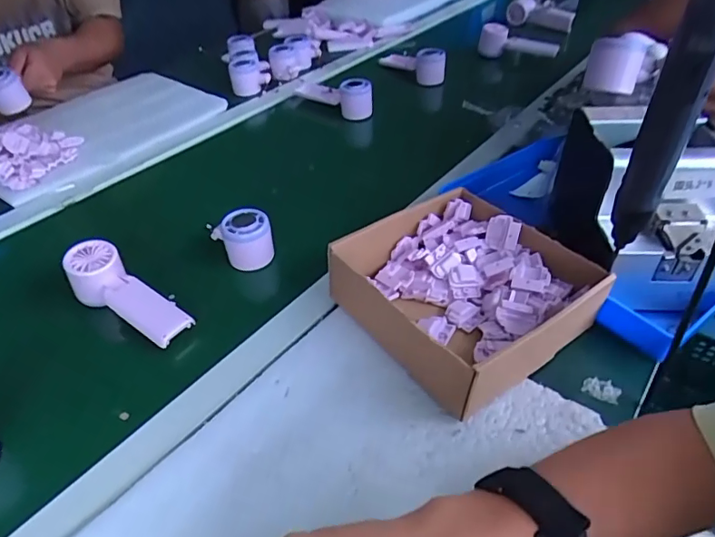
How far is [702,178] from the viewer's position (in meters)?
0.48

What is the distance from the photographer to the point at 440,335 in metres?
0.50

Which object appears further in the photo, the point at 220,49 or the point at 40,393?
the point at 220,49

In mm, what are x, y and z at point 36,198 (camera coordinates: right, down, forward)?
(-468, -103, 737)

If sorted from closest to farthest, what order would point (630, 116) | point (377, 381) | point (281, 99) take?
point (377, 381) < point (630, 116) < point (281, 99)

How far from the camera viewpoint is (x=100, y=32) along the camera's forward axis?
1.16 m

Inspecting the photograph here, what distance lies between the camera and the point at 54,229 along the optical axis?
1.14m

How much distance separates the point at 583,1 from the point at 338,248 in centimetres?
120.3

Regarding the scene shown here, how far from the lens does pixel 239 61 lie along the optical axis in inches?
40.53

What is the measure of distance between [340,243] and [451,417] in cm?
19.7

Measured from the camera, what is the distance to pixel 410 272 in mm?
558

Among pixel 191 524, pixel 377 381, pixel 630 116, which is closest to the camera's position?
pixel 191 524

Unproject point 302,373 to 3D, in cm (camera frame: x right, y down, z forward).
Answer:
(-5.3, 10.1, 48.4)

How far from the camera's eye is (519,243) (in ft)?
1.85

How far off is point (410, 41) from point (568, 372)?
104.0 centimetres

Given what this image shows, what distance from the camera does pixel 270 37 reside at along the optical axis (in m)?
1.36

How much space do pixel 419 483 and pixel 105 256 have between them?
16.15 inches

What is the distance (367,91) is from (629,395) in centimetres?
69.4

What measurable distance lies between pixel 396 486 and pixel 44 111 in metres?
1.19

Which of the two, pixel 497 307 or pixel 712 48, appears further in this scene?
pixel 497 307

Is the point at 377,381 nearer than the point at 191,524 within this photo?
No

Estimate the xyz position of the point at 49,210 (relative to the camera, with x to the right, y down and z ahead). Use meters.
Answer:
(-0.442, -0.083, 0.725)

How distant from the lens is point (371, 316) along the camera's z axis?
1.587 feet
